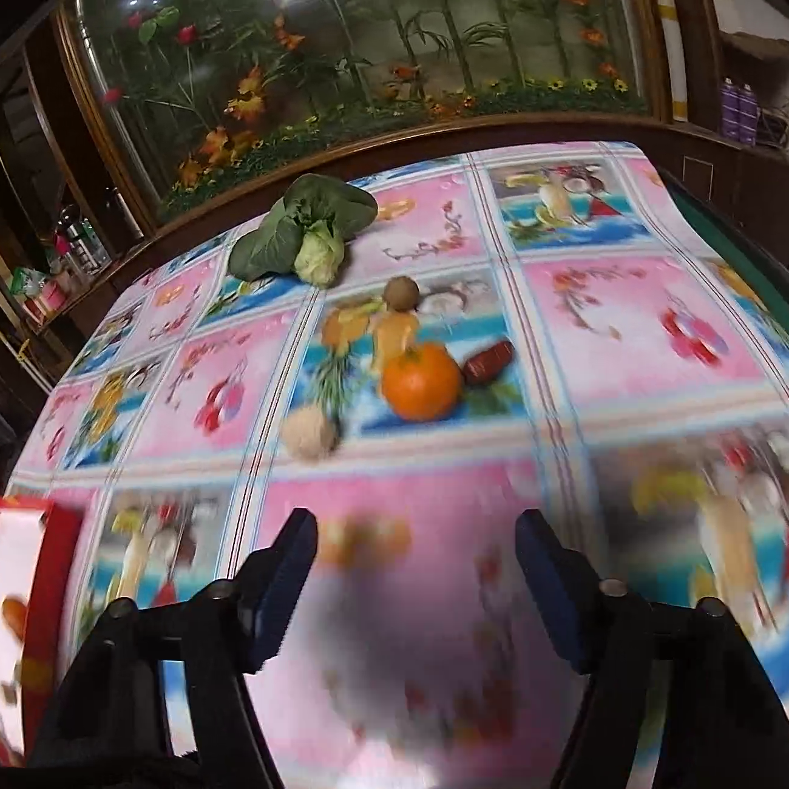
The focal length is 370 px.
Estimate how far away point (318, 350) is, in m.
0.23
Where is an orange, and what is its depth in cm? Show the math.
Position in the image: (423, 379)
Edges: (389, 405), (456, 363)
Apparent size = √((456 - 389)² + (405 - 363)²) = 79 px
Real size ≈ 3.5 cm
Depth = focal length · real size / apparent size = 370 · 3.5 / 79 = 16.4 cm
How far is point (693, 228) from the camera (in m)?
0.23
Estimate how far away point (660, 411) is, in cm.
14.4
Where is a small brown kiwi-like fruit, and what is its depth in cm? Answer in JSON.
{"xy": [403, 297], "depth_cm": 22.2}
